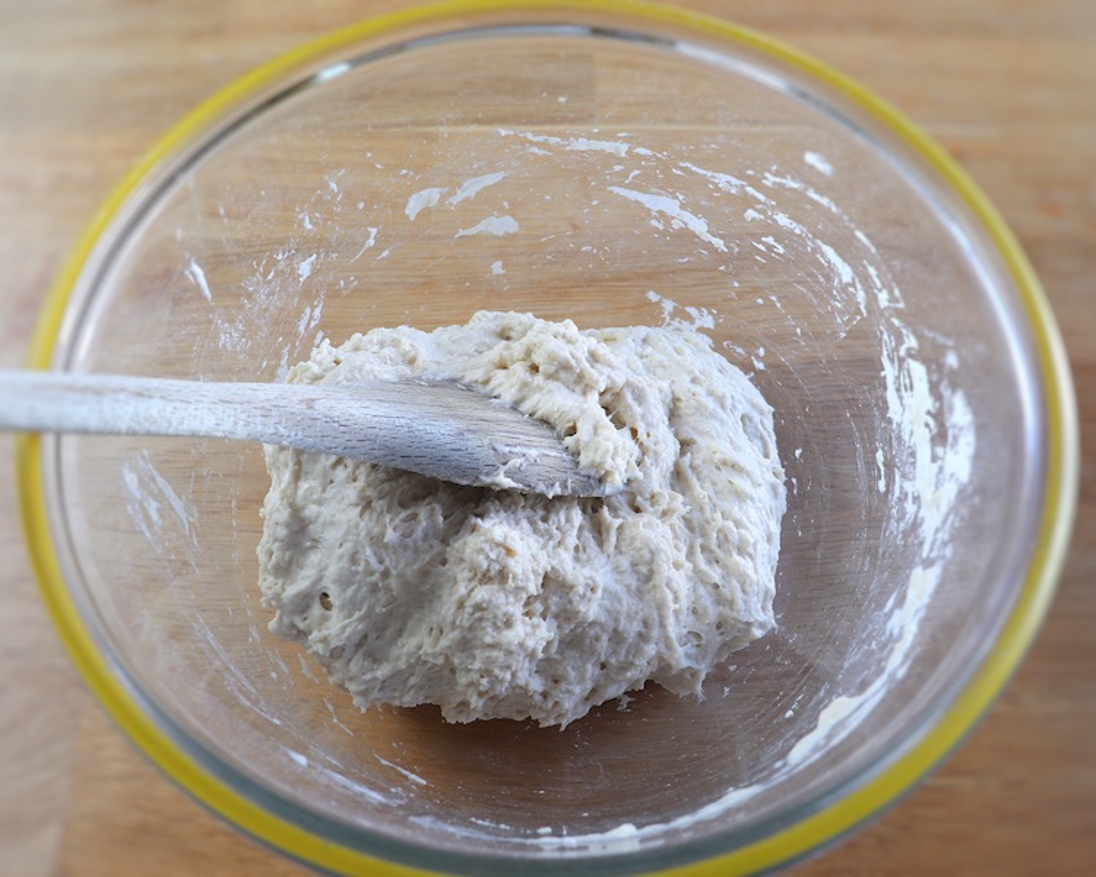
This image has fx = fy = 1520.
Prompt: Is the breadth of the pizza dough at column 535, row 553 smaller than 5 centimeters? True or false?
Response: false

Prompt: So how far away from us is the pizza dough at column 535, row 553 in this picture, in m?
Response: The pizza dough at column 535, row 553 sits about 0.337 meters away.

